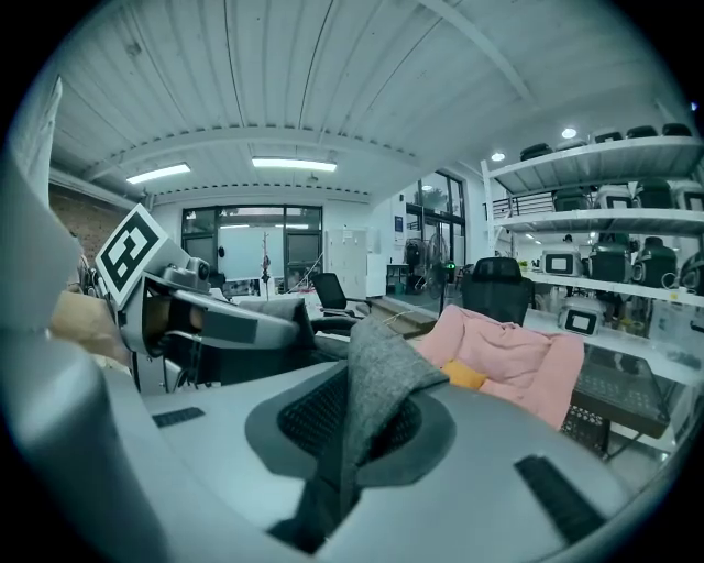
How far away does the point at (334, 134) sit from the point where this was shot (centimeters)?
192 cm.
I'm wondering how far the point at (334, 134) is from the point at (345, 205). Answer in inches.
87 in.
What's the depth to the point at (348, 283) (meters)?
3.87 m.
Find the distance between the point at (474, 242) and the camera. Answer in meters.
6.08 m.
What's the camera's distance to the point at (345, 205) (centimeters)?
413 cm.
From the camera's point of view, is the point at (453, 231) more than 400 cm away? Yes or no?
Yes.
